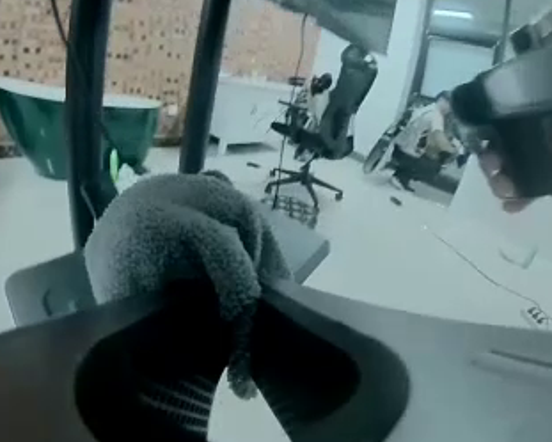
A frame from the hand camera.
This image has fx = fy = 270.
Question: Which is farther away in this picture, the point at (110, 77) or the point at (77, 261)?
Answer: The point at (110, 77)

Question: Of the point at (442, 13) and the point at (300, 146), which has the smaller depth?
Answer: The point at (300, 146)

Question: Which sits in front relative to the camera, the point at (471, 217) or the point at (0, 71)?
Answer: The point at (0, 71)

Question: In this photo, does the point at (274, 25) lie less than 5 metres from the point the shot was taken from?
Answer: Yes

